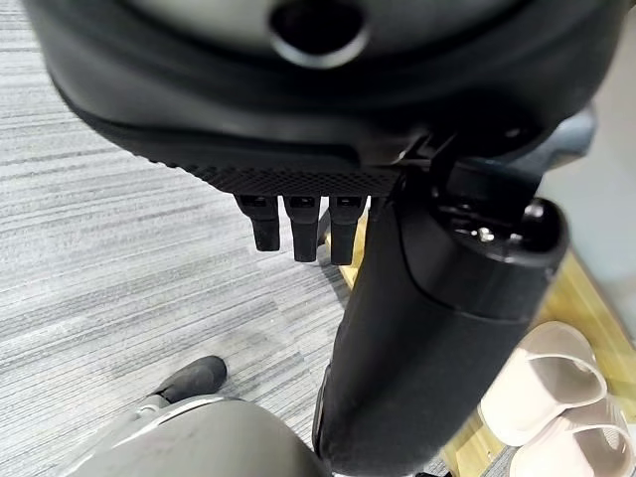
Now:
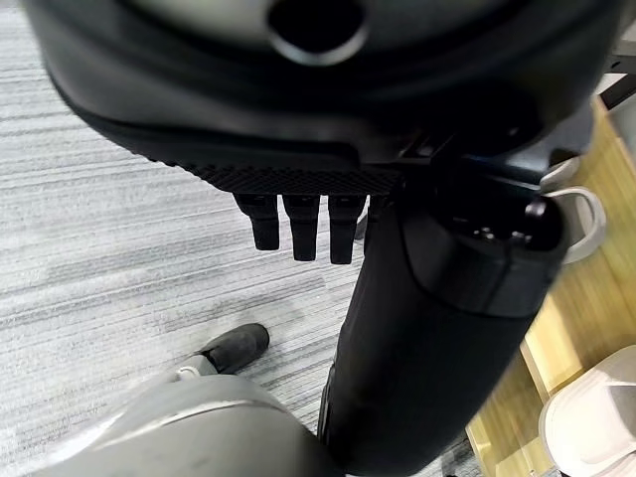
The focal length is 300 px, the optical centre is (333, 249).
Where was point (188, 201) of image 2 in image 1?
[126, 242]
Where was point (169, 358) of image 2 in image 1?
[120, 405]
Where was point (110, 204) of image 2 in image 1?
[42, 253]
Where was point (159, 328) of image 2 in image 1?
[106, 375]
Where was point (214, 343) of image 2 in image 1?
[167, 382]
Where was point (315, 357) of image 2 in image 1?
[276, 380]
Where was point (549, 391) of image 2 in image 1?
hidden
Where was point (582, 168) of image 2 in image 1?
hidden
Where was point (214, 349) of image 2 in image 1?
[168, 388]
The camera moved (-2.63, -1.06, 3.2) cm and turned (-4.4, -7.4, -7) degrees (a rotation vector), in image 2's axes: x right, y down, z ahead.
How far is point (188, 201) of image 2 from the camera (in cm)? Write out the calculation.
Same point in image 1: (126, 242)
Lens distortion: small
Corrected for the turn = (126, 242) rotated by (4.4, 7.4, 7) degrees = (181, 199)
Parallax in x = 181 - 188 = -7 px, too small to triangulate
Depth by eye ≈ 54.9 cm
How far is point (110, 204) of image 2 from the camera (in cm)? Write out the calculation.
Same point in image 1: (42, 253)
Lens distortion: small
Corrected for the turn = (42, 253) rotated by (4.4, 7.4, 7) degrees = (110, 201)
Parallax in y = 201 - 204 = -3 px, too small to triangulate
Depth by eye ≈ 51.5 cm
